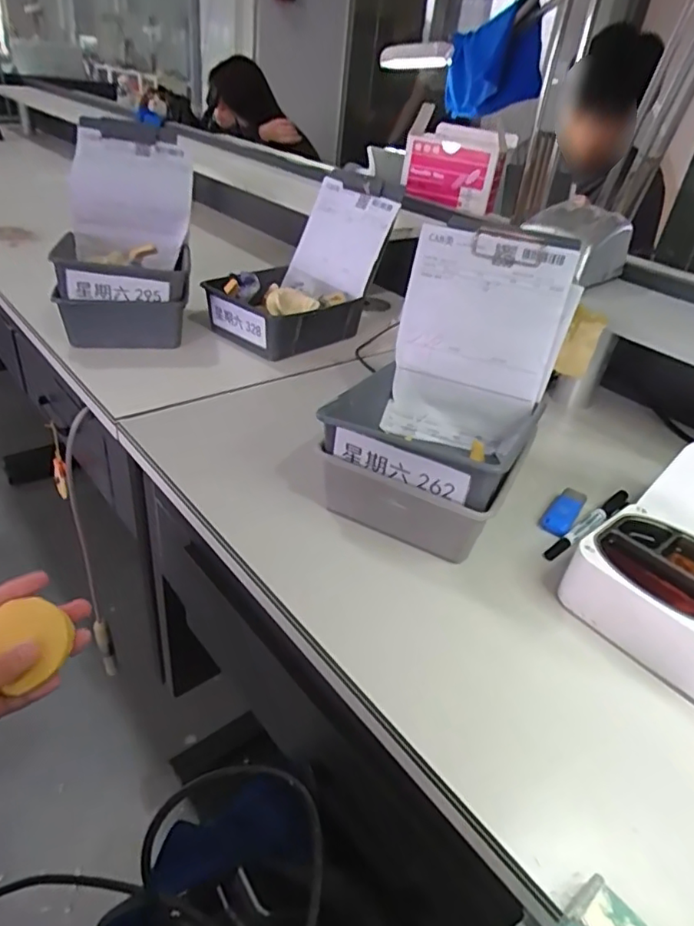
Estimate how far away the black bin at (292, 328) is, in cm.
78.6
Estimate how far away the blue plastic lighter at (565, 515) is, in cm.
53.0
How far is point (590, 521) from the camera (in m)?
0.52
